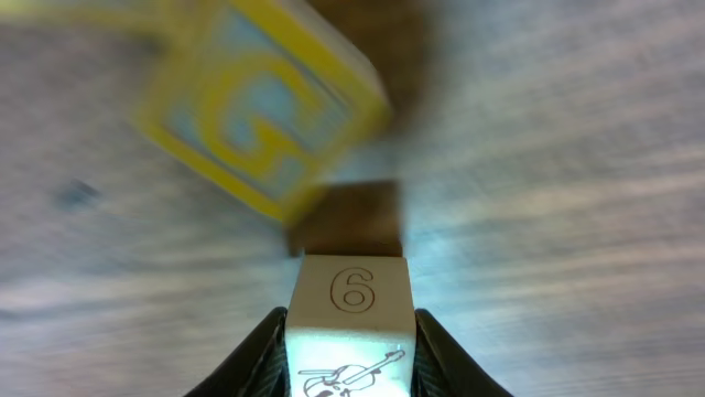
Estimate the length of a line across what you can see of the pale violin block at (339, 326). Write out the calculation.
Actual size ≈ 3.0 cm
Edge pixels: (285, 326), (415, 326)
Size in pixels = 415 - 285 = 130 px
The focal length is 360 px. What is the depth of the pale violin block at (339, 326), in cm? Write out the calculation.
Depth = focal length × actual size / size in pixels = 360 × 3.0 / 130 = 8.3 cm
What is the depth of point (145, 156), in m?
0.092
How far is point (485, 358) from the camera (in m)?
0.134
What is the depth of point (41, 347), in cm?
12.8
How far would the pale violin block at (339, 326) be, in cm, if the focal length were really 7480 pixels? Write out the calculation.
Depth = focal length × actual size / size in pixels = 7480 × 3.0 / 130 = 172.6 cm
